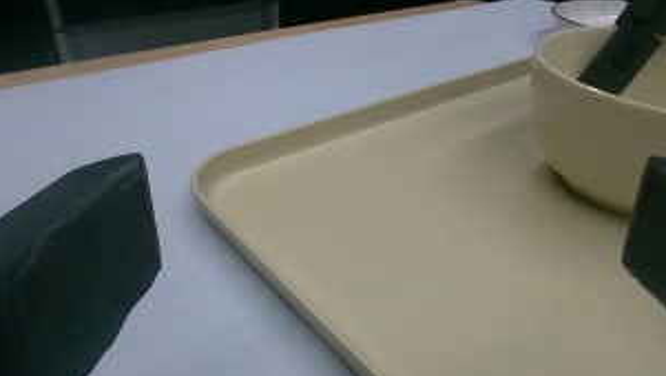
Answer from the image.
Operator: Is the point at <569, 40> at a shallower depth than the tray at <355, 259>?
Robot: no
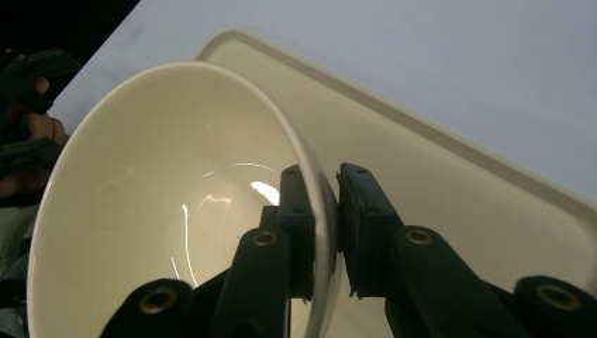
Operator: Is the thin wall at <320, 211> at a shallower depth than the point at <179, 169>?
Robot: yes
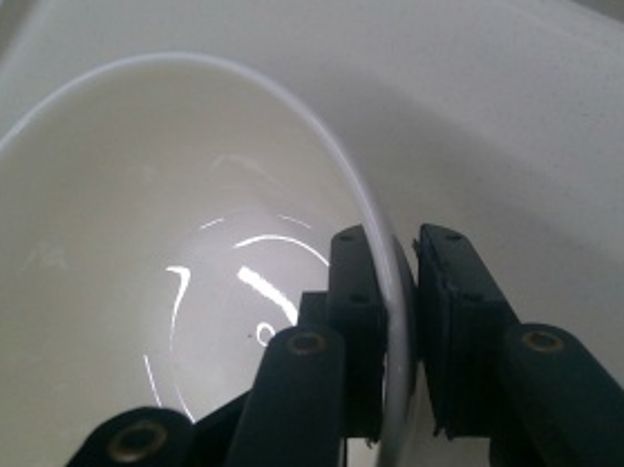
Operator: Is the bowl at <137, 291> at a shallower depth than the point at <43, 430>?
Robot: no
